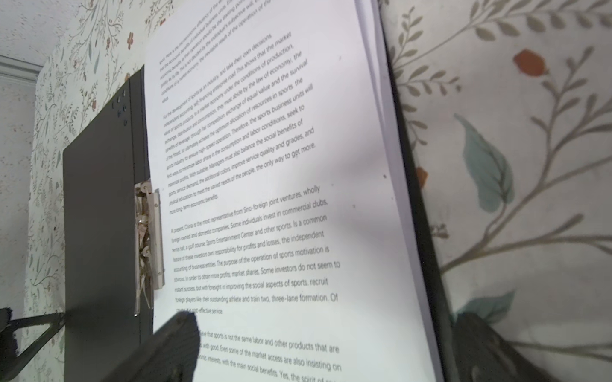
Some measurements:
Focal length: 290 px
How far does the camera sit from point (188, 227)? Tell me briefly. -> Roughly 20.1 centimetres.
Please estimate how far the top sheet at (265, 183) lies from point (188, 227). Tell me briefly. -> Approximately 8.0 centimetres.
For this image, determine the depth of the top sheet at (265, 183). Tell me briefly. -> About 15.2 centimetres from the camera.
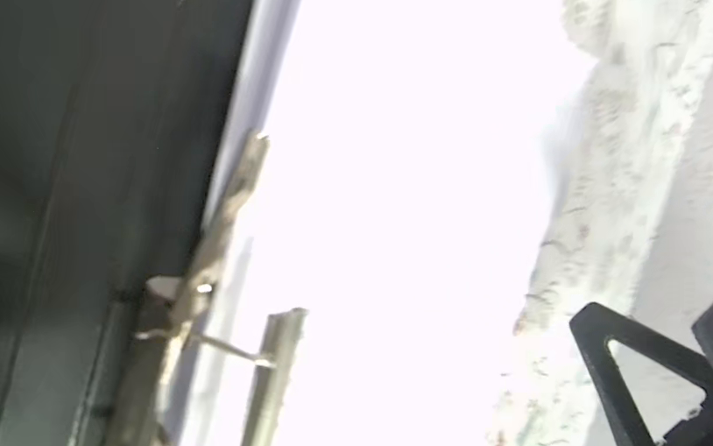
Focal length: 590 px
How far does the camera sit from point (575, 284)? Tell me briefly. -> Roughly 44.1 centimetres.
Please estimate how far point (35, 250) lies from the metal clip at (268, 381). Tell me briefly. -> Approximately 5.8 centimetres.
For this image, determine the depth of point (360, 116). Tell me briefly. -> About 17.3 centimetres from the camera.
